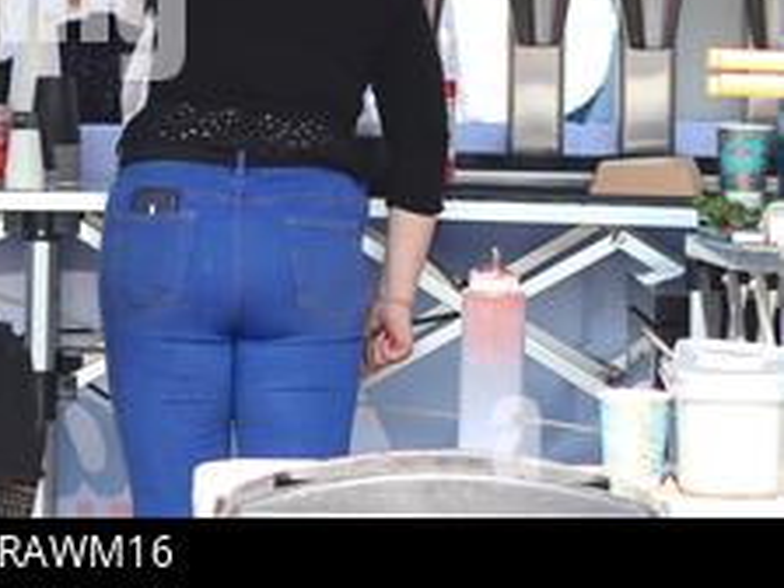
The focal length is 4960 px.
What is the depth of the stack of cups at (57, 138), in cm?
975.8
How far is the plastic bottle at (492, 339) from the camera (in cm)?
922.0
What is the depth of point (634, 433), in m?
5.98
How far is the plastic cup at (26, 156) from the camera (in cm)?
960.7
